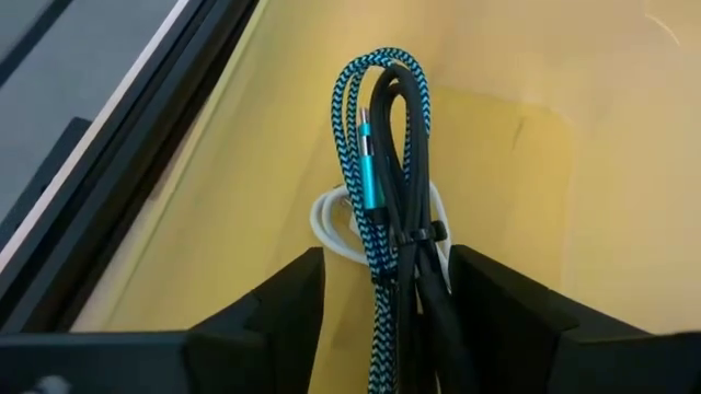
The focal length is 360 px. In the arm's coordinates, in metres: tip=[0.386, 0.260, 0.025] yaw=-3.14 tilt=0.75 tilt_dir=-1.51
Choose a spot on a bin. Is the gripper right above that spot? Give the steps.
Bin: pixel (565, 76)
Where the gripper would land: (386, 262)
Offset right in the image ≈ 0.086 m
Offset up in the image ≈ 0.092 m
Image right, in the arm's axes = (cos(yaw), sin(yaw)) = (cos(-3.14), sin(-3.14)) = (-1.000, -0.002)
Image up, in the arm's axes = (-sin(yaw), cos(yaw)) = (0.002, -1.000)
Move = offset right · image right + offset up · image up = 0.086 · (-1.000, -0.002) + 0.092 · (0.002, -1.000) = (-0.086, -0.092) m
Goal = tip + move = (0.386, 0.260) + (-0.086, -0.092) = (0.300, 0.168) m
Distance to move = √((-0.086)² + (-0.092)²) = 0.126 m
Lined up (within 0.02 m)? 0.126 ≥ 0.02, so no
